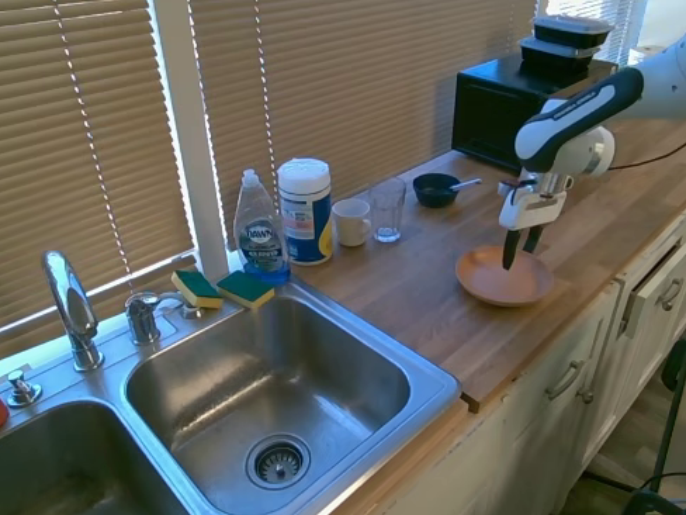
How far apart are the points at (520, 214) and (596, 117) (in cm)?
26.9
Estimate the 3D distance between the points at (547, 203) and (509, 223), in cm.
13.1
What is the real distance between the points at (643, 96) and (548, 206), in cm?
37.6
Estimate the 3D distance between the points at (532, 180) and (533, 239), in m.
0.160
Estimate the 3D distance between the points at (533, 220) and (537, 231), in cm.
7.0
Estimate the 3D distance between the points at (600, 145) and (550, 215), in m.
0.235
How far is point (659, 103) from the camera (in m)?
0.800
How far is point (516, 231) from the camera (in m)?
1.107
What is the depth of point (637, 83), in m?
0.805
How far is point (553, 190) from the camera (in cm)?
108.8
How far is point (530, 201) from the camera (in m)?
1.092
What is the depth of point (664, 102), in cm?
79.6
